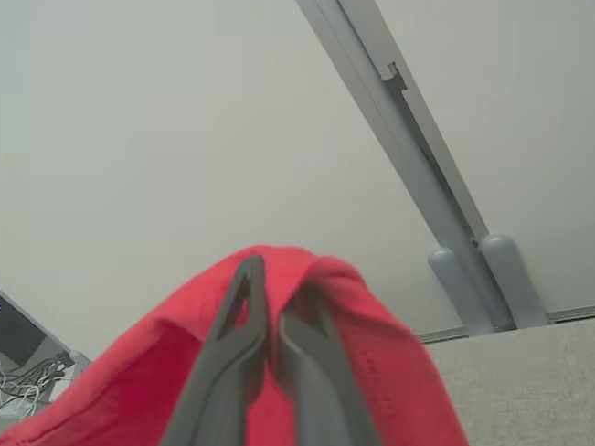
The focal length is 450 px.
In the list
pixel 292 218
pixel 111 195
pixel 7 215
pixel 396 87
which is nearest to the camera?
pixel 396 87

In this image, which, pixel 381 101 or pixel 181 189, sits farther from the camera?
pixel 181 189

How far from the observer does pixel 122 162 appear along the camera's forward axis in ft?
2.304

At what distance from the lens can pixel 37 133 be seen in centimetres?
70.9

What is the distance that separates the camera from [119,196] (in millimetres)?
751

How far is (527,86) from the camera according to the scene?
48.5 cm

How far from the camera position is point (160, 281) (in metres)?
0.863

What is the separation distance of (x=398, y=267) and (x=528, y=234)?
7.01 inches

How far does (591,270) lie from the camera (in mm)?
599

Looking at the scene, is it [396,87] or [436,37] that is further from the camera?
[396,87]

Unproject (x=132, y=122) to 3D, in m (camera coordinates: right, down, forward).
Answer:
(-0.246, -0.148, 0.649)

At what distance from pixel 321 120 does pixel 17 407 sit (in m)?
1.602

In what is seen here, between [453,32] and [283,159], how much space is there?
10.08 inches

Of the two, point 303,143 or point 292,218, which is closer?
point 303,143

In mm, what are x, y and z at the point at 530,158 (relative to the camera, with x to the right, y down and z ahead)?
(263, -73, 530)

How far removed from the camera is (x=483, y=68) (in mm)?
487

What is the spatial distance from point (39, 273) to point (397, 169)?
0.816 m

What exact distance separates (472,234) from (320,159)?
0.750 feet

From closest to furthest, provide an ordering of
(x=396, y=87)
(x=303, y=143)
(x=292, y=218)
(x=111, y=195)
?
(x=396, y=87) → (x=303, y=143) → (x=292, y=218) → (x=111, y=195)

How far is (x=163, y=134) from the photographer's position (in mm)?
648

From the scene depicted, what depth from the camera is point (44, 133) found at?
2.312 ft

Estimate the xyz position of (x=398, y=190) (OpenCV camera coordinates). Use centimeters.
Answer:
(13.0, -4.3, 60.5)

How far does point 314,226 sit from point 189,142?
0.221 m
